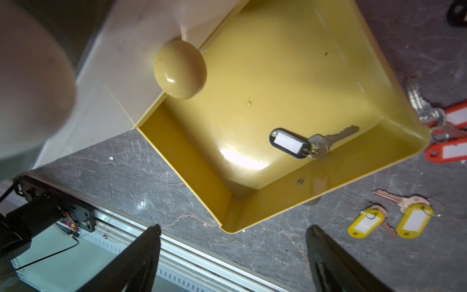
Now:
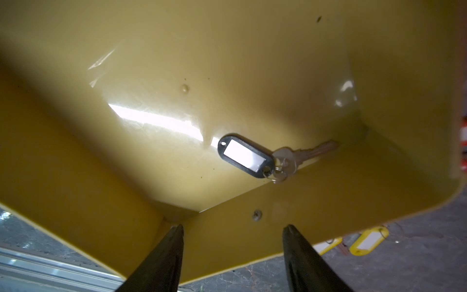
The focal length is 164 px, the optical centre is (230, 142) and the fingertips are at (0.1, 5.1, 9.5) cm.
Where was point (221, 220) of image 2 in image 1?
[274, 190]
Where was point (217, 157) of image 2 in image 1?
[269, 145]
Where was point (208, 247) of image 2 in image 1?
[267, 204]
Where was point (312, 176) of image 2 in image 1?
[340, 152]
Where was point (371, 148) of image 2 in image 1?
[383, 128]
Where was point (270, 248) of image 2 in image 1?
[309, 196]
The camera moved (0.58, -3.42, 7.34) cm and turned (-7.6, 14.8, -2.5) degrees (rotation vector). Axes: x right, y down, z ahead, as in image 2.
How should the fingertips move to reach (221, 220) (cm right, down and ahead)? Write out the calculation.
In image 1: (274, 190)
Lens distortion: small
Without the rotation = (274, 190) rotated by (7.6, -14.8, 2.5) degrees = (228, 167)
Disparity in y = 167 - 220 = -53 px
Pixels from centre = 167 - 142 = 25 px
Depth = (focal length · move down - pixels from centre · move ahead) / disparity = (164 · (-3.42) - 25 · 7.34) / (-53) = (-560.88 - 183.5) / (-53) = -744.38 / (-53) = 14.0 cm
Right of the camera ≈ -0.8 cm
Down from the camera ≈ 6.2 cm
Offset = (right, down, depth) - fingertips = (-0.8, 6.2, 14.0) - (0.1, 5.1, 9.5) = (-0.9, 1.1, 4.5) cm
Between the fingers? no
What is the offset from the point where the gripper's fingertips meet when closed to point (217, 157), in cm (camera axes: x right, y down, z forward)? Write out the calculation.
In image 1: (269, 145)
Lens distortion: small
Without the rotation = (269, 145) rotated by (7.6, -14.8, 2.5) degrees = (226, 124)
Disparity in y = 124 - 157 = -33 px
Pixels from centre = 124 - 142 = -18 px
Depth = (focal length · move down - pixels from centre · move ahead) / disparity = (164 · (-3.42) - (-18) · 7.34) / (-33) = (-560.88 - (-132.12)) / (-33) = -428.76 / (-33) = 13.0 cm
Right of the camera = (x - centre x) · depth / focal length = (217 - 230) · 13.0 / 164 = -1.0 cm
Down from the camera = (y - centre y) · depth / focal length = (157 - 142) · 13.0 / 164 = 1.2 cm
Offset = (right, down, depth) - fingertips = (-1.0, 1.2, 13.0) - (0.1, 5.1, 9.5) = (-1.1, -3.9, 3.5) cm
Between the fingers? no
